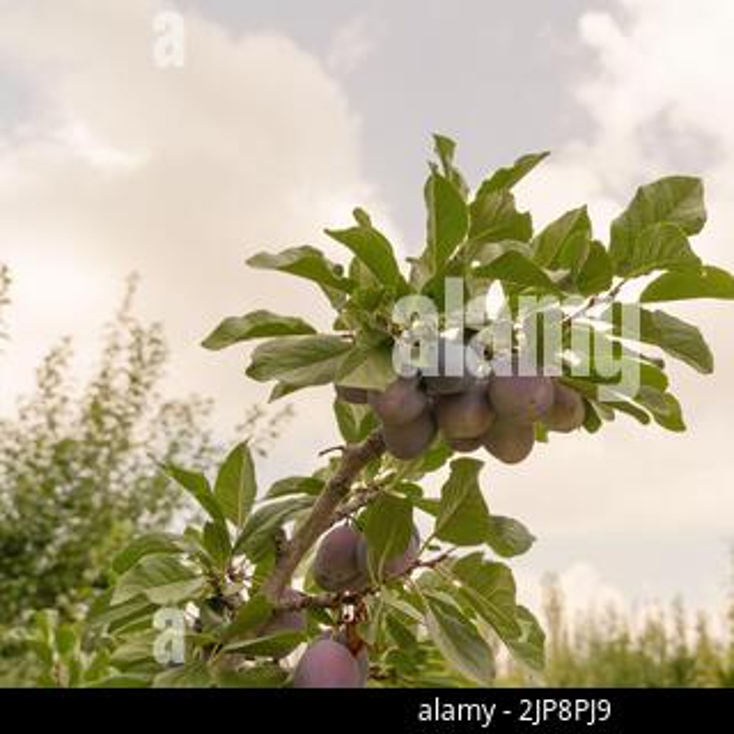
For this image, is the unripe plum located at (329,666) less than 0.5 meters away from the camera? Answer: no
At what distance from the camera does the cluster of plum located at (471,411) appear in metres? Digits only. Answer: 1.098
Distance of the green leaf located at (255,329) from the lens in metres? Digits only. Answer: 1.134
